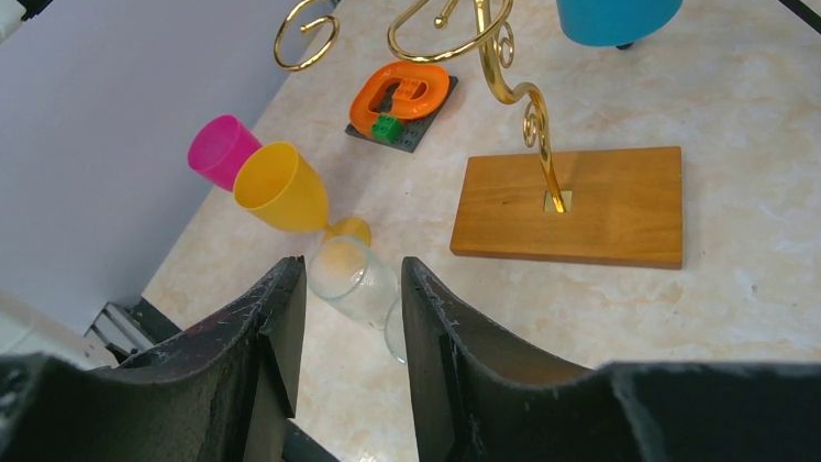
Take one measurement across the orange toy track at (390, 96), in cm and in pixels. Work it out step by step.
True span ~ 15.0 cm
Endpoints: (349, 113), (447, 74)
Span in pixels = sqrt((447 - 349)**2 + (113 - 74)**2) = 105 px
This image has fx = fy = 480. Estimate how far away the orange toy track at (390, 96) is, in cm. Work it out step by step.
Distance = focal length * true span / span in pixels = 480 * 15.0 / 105 = 68.6 cm
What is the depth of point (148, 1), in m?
0.725
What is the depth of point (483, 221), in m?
0.509
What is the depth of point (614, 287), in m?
0.432
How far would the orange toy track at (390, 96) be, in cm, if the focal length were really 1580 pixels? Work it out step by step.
Distance = focal length * true span / span in pixels = 1580 * 15.0 / 105 = 225.7 cm
